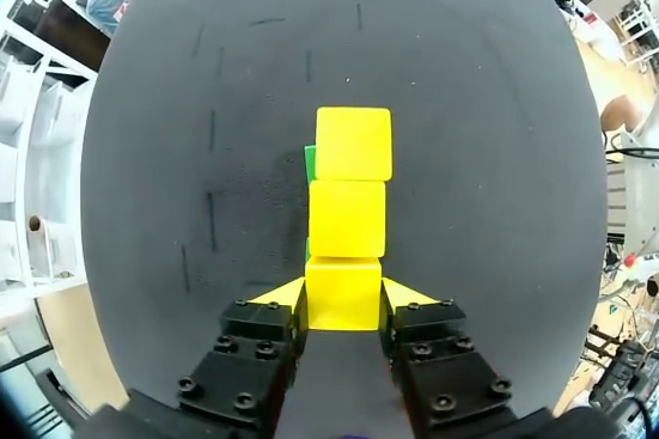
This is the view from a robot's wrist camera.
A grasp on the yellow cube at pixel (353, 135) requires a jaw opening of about 0.030 m.
